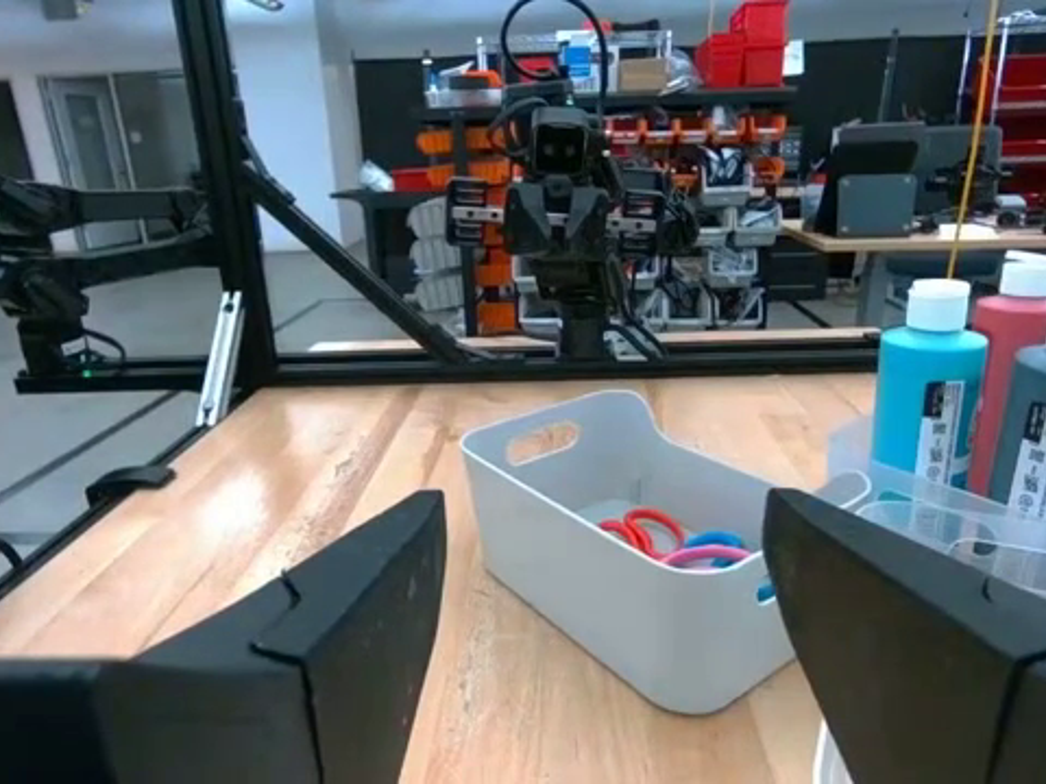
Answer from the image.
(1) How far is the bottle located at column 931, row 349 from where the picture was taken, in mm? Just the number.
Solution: 346
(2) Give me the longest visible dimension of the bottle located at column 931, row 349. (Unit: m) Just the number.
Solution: 0.10
